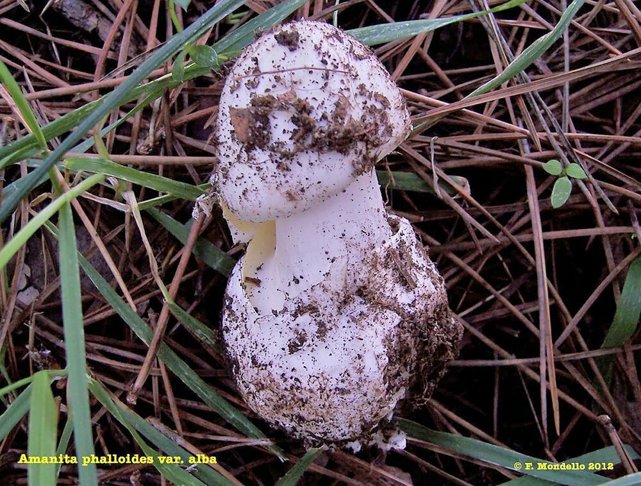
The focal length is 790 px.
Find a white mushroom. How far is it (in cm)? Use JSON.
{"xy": [323, 243], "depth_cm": 17.3}
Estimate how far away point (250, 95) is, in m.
0.157
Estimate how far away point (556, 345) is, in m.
0.206
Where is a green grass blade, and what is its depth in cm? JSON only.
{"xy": [175, 359], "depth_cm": 19.7}
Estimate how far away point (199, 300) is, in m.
0.211
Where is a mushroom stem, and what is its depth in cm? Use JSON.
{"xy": [321, 243], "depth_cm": 17.3}
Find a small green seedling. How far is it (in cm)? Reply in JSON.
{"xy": [563, 180], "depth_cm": 19.9}
